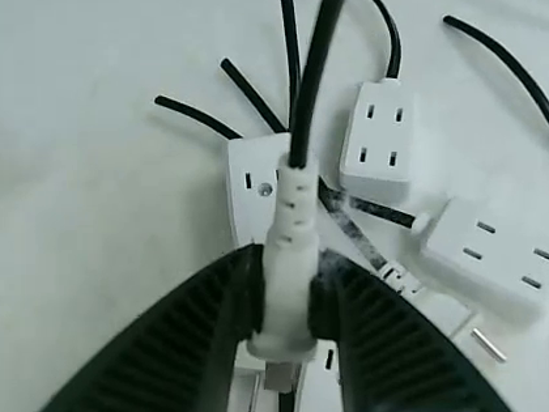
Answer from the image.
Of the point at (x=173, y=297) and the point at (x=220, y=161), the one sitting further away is the point at (x=220, y=161).
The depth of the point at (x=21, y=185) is 27.7 centimetres.
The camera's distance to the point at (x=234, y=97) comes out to 28.4 centimetres.
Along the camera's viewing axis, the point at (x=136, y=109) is 28.8 centimetres out.
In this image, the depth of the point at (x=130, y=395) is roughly 9.1 centimetres.
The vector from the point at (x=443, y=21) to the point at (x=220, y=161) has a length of 13.2 centimetres.
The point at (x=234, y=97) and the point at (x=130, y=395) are 20.9 centimetres apart.
